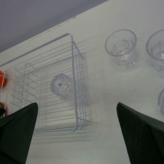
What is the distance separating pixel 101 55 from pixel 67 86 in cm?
19.0

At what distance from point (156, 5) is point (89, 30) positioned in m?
0.239

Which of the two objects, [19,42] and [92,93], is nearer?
[92,93]

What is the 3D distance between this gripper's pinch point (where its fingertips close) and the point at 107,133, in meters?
0.281

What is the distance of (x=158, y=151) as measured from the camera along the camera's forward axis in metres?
0.074

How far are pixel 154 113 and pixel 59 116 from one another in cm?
30.1

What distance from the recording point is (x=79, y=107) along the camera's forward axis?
1.449 ft

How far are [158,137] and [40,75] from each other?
578 mm

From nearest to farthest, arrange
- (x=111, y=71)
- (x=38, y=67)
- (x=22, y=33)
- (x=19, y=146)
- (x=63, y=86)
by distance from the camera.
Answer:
(x=19, y=146), (x=63, y=86), (x=111, y=71), (x=38, y=67), (x=22, y=33)

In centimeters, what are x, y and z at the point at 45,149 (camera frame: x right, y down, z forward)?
(-13.0, 23.8, 46.3)

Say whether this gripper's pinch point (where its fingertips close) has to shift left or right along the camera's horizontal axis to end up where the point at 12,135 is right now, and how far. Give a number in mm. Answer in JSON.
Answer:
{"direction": "left", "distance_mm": 41}

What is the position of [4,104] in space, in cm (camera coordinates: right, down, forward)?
(-38.3, 11.4, 64.8)

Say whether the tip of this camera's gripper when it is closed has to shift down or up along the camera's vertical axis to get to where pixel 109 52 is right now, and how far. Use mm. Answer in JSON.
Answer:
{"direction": "up", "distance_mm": 106}

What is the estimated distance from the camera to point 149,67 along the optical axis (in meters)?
0.394

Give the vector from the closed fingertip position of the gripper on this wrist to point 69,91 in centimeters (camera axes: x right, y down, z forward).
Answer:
(-2.8, 0.6, 21.6)

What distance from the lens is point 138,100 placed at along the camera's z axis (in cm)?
37.8

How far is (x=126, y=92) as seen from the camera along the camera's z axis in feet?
1.314

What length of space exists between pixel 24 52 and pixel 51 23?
215 millimetres

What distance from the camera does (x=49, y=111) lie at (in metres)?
0.510

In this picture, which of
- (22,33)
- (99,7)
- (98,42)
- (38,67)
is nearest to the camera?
(98,42)

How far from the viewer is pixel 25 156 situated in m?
0.111

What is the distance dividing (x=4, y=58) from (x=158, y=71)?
824 mm

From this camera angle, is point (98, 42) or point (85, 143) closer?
point (85, 143)

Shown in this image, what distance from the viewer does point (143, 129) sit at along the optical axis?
0.091 meters

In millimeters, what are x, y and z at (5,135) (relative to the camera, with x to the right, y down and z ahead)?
(-47, 33, 80)

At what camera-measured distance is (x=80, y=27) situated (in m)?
0.582
